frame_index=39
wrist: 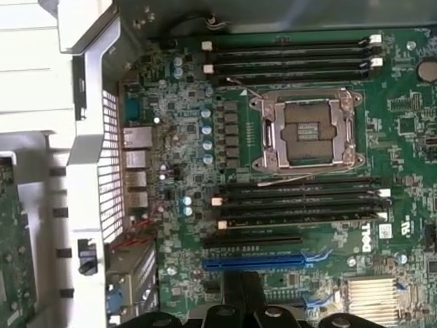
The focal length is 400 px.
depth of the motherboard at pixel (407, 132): 36.0 cm
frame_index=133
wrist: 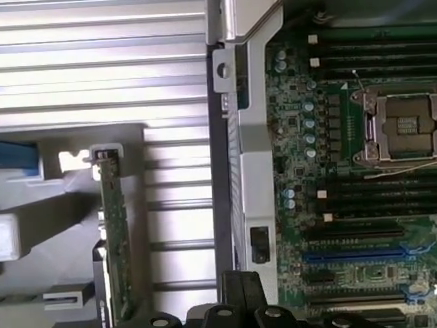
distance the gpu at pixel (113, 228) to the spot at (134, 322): 21.5 cm
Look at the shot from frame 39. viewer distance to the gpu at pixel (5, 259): 31.5 cm
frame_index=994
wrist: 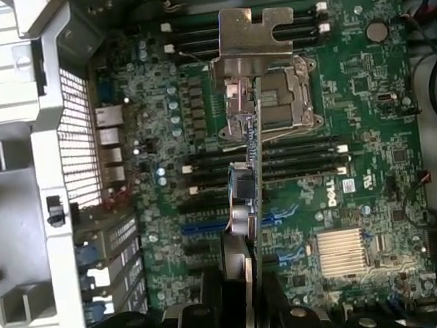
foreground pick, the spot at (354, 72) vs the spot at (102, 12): the spot at (102, 12)
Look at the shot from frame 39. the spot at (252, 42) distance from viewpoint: 35.4 cm
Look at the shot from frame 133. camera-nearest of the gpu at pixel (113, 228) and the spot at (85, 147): the gpu at pixel (113, 228)
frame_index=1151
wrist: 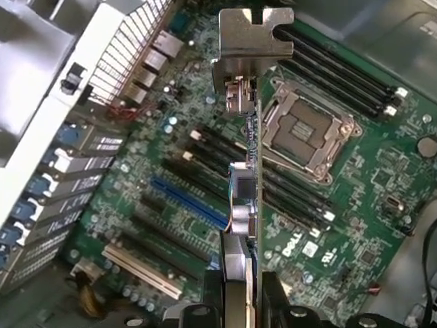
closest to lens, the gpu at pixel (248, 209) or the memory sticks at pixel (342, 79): the gpu
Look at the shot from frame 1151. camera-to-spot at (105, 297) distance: 37.5 cm
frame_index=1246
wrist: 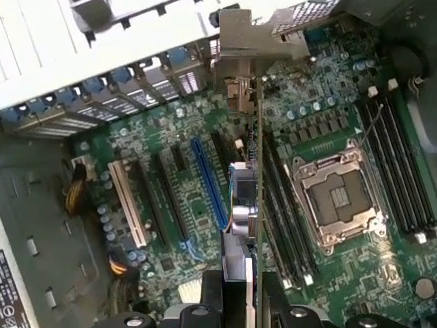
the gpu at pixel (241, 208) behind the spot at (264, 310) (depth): 2.5 cm
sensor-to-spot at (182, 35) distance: 23.4 cm
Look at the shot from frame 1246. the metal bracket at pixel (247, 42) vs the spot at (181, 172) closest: the metal bracket at pixel (247, 42)
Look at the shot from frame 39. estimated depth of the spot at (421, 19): 34.2 cm
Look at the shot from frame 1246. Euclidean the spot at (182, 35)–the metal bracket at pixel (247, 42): 10.1 cm
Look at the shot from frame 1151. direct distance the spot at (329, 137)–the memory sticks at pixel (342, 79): 5.8 cm
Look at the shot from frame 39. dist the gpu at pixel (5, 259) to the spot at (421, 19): 40.4 cm
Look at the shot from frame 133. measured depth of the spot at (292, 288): 36.3 cm
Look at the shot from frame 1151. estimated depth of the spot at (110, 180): 38.7 cm
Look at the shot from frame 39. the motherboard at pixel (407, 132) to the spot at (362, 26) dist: 10.4 cm
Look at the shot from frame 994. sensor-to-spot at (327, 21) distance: 36.6 cm
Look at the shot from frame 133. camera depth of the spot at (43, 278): 37.2 cm
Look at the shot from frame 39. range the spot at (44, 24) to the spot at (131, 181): 17.7 cm
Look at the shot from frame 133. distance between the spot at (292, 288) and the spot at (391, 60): 22.6 cm
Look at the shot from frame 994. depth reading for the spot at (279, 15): 15.9 cm
